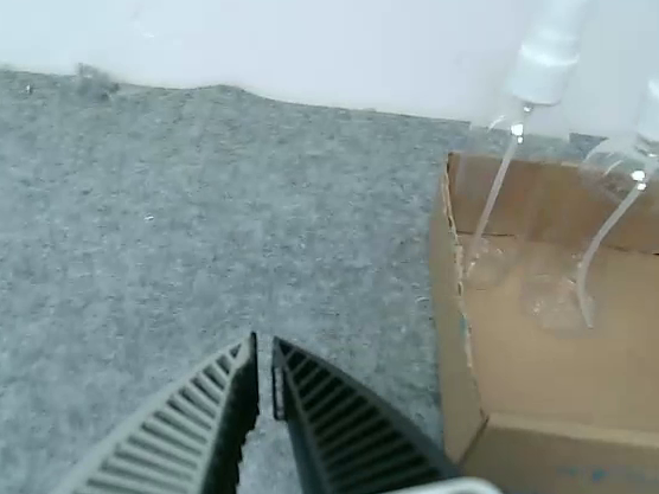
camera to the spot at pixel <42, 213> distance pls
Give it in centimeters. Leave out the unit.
35.9
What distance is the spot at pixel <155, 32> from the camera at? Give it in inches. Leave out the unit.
20.5
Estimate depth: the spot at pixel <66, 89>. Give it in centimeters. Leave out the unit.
46.7
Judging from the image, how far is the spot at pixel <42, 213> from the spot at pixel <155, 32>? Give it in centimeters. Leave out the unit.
24.8
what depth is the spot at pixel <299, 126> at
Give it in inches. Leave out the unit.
18.3
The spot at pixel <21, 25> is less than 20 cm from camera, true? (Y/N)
N
